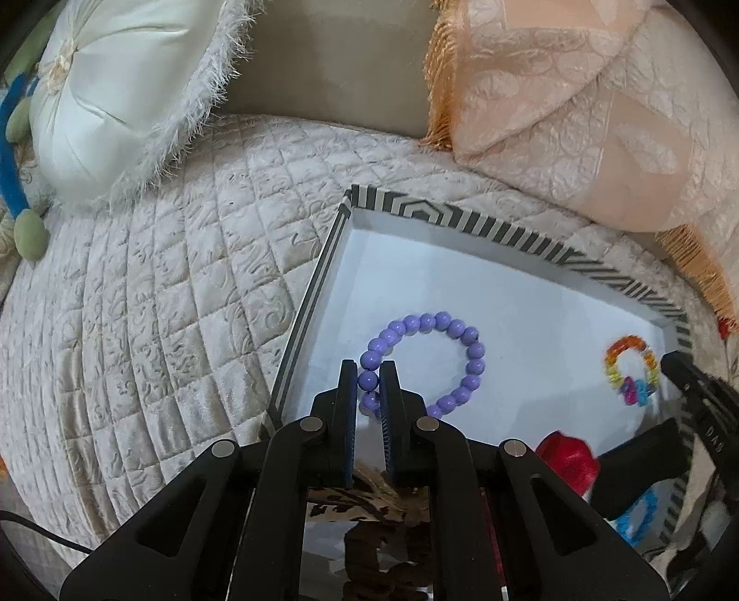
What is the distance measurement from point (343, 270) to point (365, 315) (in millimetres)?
31

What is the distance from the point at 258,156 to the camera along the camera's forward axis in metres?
0.225

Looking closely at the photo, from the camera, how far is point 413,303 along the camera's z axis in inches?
6.42

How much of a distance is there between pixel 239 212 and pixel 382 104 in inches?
7.26

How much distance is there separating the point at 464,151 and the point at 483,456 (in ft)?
0.795

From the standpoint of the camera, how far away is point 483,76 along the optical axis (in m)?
0.154

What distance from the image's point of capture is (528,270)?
17.4 cm

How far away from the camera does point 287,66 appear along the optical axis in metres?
0.222

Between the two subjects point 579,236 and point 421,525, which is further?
point 579,236

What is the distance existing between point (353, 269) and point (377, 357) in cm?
5.7

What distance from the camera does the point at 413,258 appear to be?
0.575 ft

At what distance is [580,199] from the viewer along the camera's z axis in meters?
0.197

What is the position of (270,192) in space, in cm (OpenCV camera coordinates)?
(-7.4, -8.7, 20.3)

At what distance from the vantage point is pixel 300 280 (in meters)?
0.172

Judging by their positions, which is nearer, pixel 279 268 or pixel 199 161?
pixel 279 268

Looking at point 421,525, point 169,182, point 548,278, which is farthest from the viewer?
point 169,182

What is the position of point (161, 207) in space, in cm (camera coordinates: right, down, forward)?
(-17.8, -8.3, 19.3)
